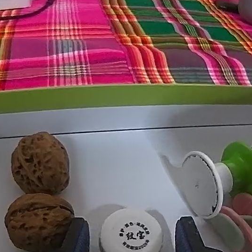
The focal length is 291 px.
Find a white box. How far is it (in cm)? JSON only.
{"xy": [132, 118], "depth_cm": 16.9}
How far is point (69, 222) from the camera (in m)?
0.114
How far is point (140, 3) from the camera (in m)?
0.322
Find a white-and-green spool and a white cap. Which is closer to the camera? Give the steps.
White-and-green spool: at (219, 174), depth ≈ 13.1 cm
White cap: at (130, 249), depth ≈ 11.1 cm
Depths: 11.1 < 13.1
Closer: white cap
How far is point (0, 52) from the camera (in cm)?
21.4
